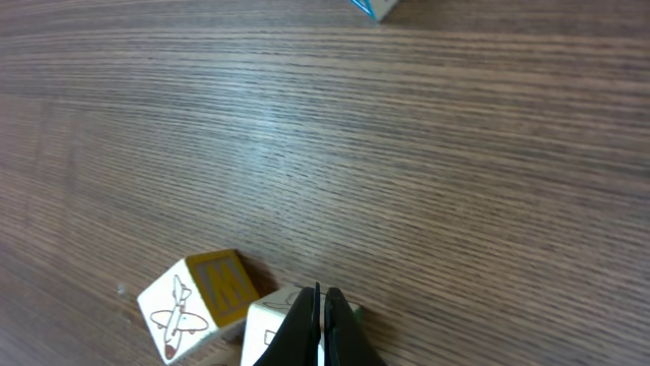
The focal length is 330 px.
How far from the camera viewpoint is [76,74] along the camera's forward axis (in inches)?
7.93

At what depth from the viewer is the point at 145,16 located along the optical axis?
0.586 feet

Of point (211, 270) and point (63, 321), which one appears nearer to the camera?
point (211, 270)

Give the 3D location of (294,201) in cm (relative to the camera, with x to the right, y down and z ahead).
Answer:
(-1.2, 0.8, 13.7)

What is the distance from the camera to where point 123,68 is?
18.4 centimetres

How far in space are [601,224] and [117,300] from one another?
21.5cm

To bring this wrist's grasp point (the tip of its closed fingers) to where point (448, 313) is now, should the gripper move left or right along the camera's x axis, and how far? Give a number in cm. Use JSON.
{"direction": "right", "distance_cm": 4.3}

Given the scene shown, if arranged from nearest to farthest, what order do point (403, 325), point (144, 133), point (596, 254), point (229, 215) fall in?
point (596, 254), point (403, 325), point (229, 215), point (144, 133)

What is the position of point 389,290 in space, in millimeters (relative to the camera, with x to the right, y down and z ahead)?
(25, 39, 119)

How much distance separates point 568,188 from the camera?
100mm

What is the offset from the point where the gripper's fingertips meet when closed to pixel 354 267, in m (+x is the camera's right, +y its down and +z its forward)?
(0.013, -0.002, 0.030)

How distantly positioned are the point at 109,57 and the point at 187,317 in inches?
6.30

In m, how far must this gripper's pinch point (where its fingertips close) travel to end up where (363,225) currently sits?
0.038

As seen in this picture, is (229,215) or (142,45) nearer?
(229,215)

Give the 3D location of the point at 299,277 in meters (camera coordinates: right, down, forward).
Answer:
(-0.009, 0.039, 0.134)

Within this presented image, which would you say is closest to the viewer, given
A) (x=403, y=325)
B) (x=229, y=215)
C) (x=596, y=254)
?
(x=596, y=254)

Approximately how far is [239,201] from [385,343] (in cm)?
8.3

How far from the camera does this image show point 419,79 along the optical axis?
0.119 meters

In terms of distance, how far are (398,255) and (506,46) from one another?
0.261ft

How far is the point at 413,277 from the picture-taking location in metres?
0.116

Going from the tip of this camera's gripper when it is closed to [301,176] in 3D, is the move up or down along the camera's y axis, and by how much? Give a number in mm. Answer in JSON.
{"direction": "up", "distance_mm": 37}

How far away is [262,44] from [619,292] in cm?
15.5

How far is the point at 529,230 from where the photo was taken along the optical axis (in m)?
0.103

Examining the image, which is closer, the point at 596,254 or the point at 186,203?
the point at 596,254

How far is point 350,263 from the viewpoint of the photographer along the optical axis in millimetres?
126

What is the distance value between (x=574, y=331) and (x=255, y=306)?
98 millimetres

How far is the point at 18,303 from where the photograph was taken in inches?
8.39
